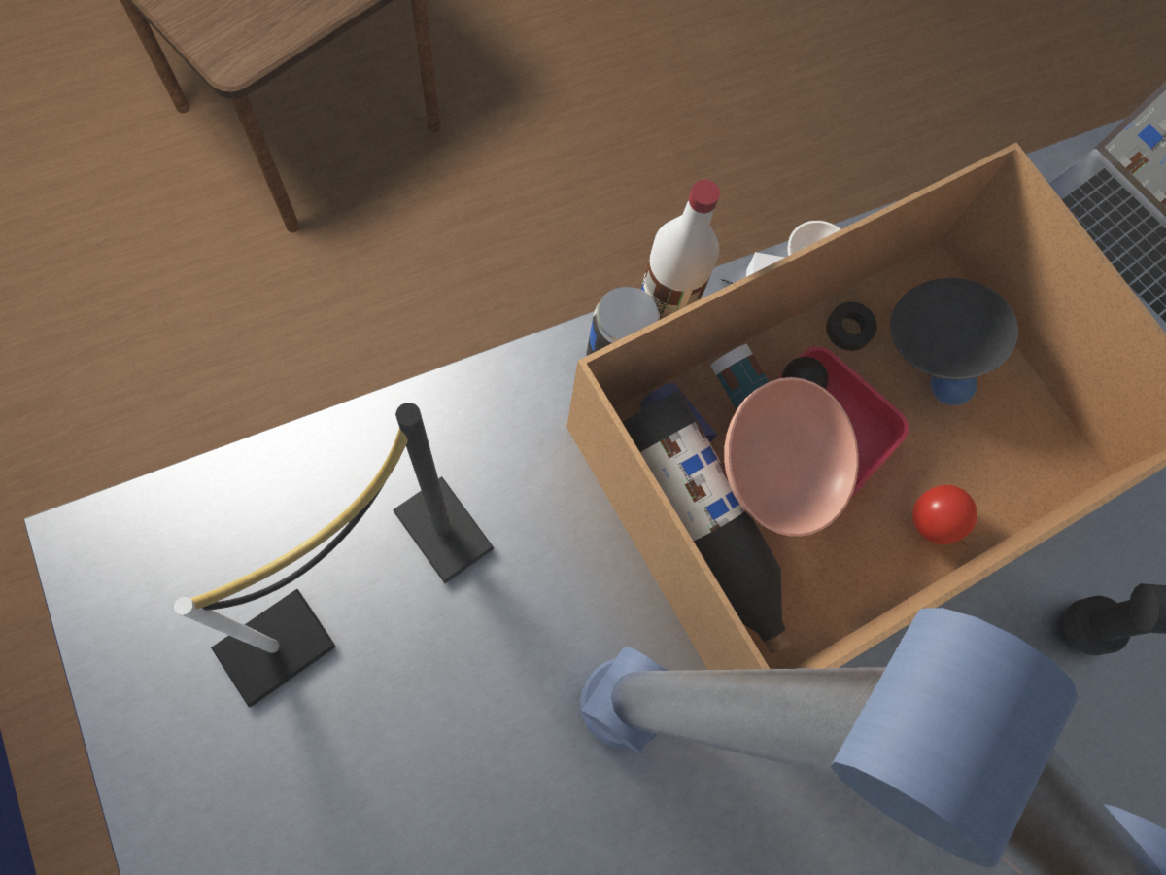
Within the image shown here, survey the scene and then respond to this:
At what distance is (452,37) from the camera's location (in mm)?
2186

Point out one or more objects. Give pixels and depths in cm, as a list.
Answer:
- bowl (953, 329): 125.5 cm

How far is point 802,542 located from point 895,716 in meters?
0.80

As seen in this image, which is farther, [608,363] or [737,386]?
[737,386]

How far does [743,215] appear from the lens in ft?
6.87

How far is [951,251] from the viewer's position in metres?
1.34

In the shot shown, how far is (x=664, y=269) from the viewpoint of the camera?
1107 millimetres

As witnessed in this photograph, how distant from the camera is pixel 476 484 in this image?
120.0 cm

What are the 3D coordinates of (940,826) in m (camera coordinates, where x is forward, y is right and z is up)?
(0.405, 0.149, -0.163)

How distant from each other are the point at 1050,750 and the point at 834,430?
748 millimetres

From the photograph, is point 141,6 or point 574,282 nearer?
point 141,6

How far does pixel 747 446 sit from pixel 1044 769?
2.306 ft

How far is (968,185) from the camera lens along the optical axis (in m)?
1.18

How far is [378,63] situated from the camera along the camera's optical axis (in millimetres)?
2150

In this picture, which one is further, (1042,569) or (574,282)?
(574,282)

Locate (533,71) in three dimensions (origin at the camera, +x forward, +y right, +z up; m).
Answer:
(2.172, -0.110, 0.822)

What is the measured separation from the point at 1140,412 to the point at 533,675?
791mm

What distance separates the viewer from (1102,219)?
1.37m
